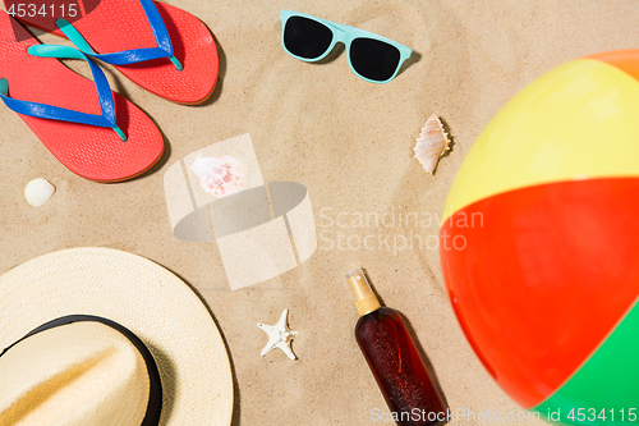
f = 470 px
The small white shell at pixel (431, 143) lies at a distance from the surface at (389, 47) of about 0.114m.
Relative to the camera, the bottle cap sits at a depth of 0.477m.
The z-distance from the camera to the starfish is 0.517m.
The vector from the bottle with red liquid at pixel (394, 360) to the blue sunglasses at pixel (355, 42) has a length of 0.342m.
